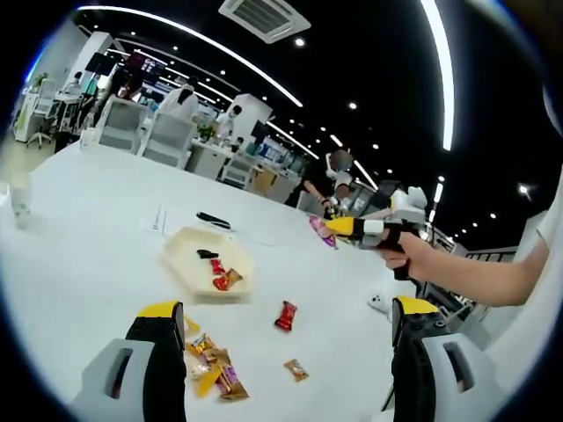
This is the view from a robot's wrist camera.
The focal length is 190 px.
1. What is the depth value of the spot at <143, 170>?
Approximately 0.593 meters
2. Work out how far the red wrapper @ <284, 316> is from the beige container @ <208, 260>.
Approximately 0.205 meters
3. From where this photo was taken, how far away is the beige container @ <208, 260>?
Approximately 0.384 meters
